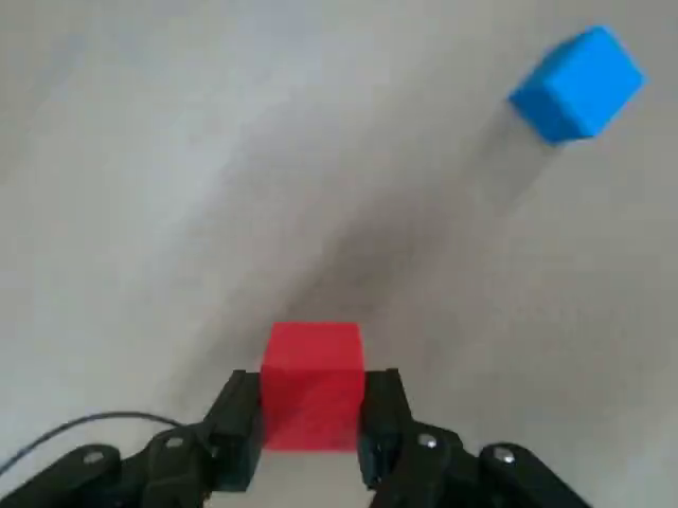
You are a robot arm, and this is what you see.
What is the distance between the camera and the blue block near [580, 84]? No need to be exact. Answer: ~7 inches
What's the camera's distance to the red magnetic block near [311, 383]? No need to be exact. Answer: ~5 inches
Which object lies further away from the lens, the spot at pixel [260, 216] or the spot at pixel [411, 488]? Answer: the spot at pixel [260, 216]
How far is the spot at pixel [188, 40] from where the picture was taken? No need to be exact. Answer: ~7 inches
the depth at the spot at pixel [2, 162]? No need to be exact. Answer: ~7 inches
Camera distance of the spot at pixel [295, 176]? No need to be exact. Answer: ~8 inches
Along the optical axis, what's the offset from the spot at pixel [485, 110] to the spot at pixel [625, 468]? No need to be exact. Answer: ~2 inches
